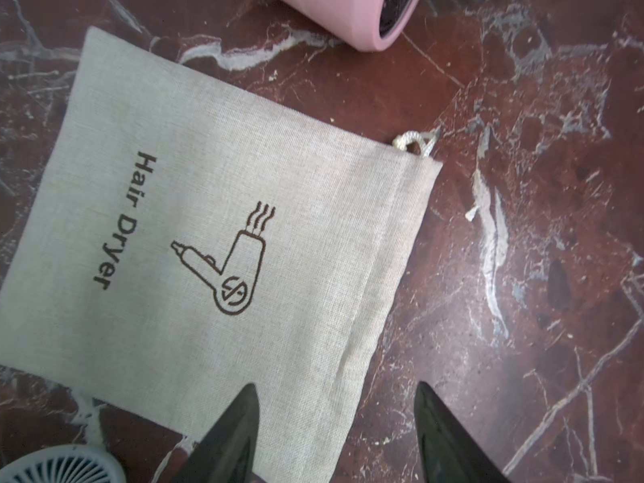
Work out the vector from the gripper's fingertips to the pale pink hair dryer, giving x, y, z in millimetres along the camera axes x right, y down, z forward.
[17, -150, 37]
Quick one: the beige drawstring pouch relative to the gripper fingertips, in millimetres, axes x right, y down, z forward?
[-86, -35, 87]
